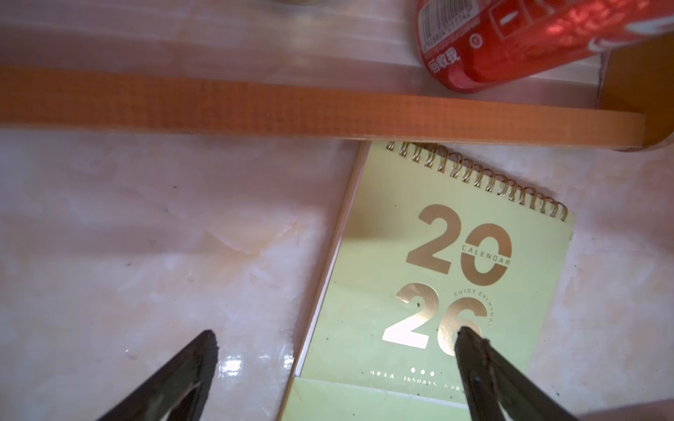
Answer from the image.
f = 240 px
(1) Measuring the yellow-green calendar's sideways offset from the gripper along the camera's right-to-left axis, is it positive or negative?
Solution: Negative.
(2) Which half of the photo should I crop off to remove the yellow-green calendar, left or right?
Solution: Right.
